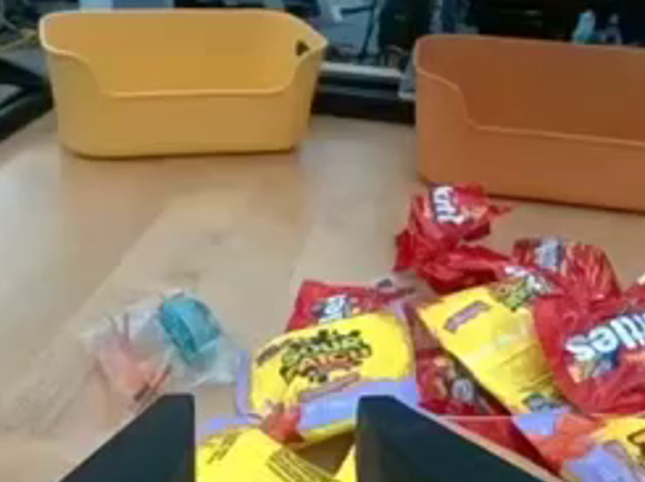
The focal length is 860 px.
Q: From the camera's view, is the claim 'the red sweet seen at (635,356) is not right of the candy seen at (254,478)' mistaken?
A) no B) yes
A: B) yes
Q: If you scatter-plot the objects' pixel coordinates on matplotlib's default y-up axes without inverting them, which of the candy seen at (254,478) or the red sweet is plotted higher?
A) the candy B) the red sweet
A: A) the candy
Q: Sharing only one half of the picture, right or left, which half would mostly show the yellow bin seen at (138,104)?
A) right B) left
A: B) left
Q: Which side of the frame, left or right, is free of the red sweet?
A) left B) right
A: A) left
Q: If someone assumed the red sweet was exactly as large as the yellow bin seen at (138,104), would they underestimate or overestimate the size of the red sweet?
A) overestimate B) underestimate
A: A) overestimate
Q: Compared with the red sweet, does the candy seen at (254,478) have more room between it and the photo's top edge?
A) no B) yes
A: B) yes
